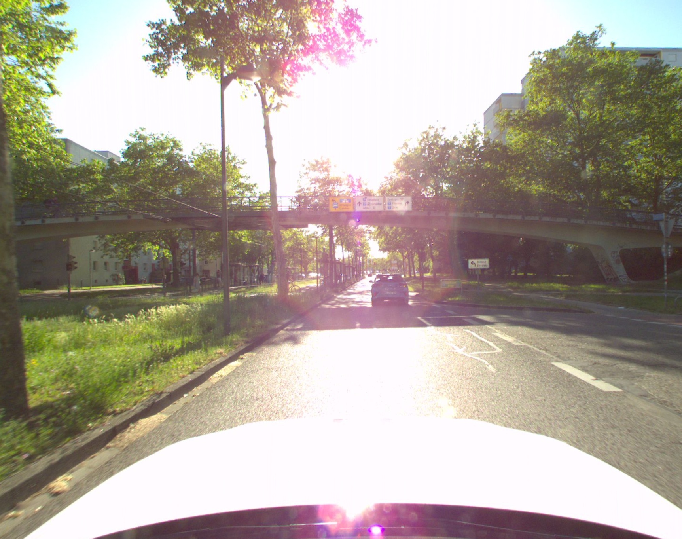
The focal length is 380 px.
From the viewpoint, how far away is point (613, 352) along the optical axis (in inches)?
255

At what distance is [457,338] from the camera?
841 centimetres

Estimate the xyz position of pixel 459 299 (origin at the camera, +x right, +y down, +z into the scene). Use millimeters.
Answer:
(5469, 1365, 17332)

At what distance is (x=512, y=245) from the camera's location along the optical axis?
156ft

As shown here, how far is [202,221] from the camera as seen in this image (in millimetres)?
25933

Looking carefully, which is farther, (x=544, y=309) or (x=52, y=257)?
(x=52, y=257)

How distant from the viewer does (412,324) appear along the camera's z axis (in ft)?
35.6

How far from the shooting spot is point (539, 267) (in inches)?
1763

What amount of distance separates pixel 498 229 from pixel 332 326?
68.2ft

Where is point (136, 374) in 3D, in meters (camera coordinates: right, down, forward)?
(-2.26, 1.15, 4.37)

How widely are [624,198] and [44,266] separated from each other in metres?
69.9

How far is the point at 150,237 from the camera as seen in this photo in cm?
4130

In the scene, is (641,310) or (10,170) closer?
(10,170)

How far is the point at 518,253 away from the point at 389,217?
1070 inches

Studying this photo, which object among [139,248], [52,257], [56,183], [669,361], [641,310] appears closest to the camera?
[669,361]

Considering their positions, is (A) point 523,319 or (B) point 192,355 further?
(A) point 523,319

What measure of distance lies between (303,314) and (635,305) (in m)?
12.6

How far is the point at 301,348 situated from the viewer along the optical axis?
7.78 meters

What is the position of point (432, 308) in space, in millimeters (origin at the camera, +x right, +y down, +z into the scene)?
(3800, 1578, 15531)

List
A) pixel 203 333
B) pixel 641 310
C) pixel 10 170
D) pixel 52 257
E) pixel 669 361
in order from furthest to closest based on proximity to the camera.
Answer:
pixel 52 257 → pixel 641 310 → pixel 203 333 → pixel 669 361 → pixel 10 170

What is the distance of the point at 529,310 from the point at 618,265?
19.2 m

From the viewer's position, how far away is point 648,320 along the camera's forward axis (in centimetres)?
1039

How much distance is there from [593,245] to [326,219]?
2046 cm
